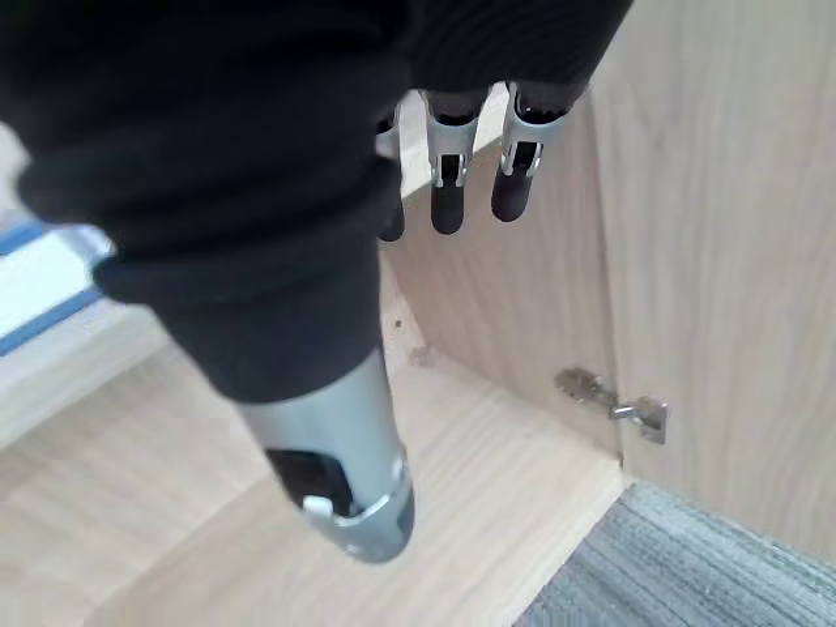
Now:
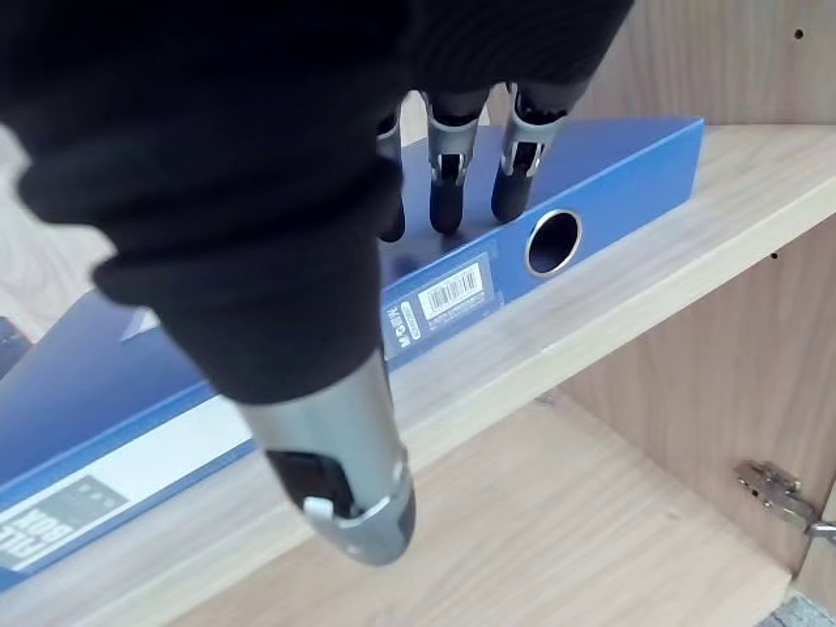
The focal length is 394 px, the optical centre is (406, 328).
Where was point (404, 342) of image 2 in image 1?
hidden
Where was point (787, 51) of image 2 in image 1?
out of view
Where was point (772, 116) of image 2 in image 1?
hidden
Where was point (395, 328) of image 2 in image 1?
hidden
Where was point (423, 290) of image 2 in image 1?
hidden
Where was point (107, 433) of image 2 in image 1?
out of view
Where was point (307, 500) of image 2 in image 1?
on the gripper
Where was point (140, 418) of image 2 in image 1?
out of view
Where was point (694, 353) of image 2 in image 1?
[505, 284]
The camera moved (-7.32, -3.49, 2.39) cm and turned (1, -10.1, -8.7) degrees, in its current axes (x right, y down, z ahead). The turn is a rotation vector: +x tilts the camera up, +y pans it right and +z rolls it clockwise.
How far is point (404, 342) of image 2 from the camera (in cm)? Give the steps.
In image 1: hidden, so can't triangulate
Depth ≈ 15.5 cm
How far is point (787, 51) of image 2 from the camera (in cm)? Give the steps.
In image 1: out of view, so can't triangulate
Depth ≈ 18.4 cm
